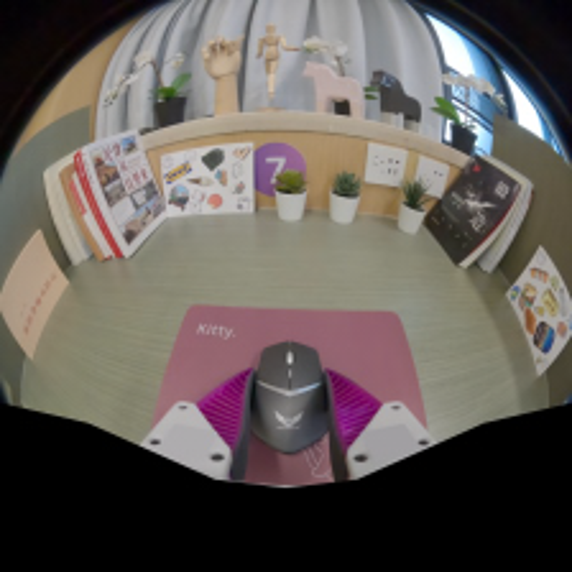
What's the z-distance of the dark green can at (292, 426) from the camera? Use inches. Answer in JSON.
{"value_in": null}
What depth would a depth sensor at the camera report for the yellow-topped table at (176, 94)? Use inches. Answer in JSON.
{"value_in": null}
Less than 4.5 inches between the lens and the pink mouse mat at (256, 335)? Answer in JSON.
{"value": false}
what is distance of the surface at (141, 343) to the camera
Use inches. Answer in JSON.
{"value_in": 9}
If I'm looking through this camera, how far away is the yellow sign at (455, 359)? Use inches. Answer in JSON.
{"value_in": null}
